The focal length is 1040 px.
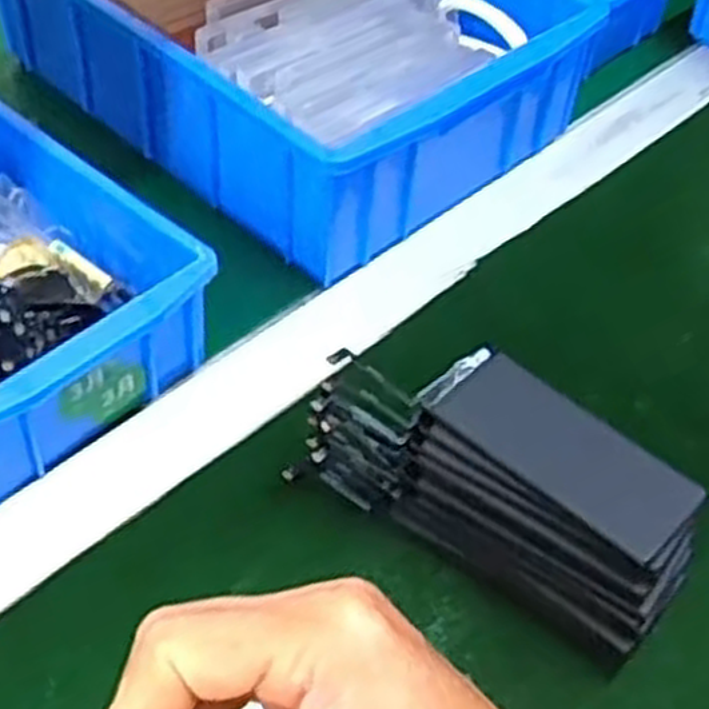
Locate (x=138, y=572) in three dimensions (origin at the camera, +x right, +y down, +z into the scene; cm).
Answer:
(-8.1, 8.2, 39.4)

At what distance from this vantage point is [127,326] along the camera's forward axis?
1.292 ft

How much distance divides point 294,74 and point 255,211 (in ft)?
0.224

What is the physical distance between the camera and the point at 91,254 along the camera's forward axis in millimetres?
485

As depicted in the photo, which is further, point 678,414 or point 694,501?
point 678,414

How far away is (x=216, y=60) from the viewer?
0.486 meters

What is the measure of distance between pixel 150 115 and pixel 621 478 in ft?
1.010

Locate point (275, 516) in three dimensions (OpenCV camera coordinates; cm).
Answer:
(-3.0, 6.3, 40.6)

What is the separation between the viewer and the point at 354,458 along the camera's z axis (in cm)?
40.3

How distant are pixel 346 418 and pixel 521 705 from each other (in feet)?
0.397

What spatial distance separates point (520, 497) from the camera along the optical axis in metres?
0.369

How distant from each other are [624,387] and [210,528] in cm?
19.8

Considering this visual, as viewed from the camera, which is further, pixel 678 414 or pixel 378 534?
pixel 678 414

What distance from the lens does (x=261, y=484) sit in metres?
0.410

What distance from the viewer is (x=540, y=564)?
1.223ft

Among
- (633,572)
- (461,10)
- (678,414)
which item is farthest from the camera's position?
(461,10)

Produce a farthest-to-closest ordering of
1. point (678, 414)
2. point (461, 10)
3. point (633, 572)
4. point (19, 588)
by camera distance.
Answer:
point (461, 10), point (678, 414), point (19, 588), point (633, 572)

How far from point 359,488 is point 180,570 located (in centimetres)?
7.5

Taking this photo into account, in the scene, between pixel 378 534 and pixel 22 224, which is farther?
pixel 22 224

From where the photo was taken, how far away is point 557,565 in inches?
14.51

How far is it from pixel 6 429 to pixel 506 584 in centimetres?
19.3

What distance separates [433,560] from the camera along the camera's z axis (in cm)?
39.7

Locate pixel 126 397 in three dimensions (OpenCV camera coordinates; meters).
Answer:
(-0.094, 0.018, 0.434)
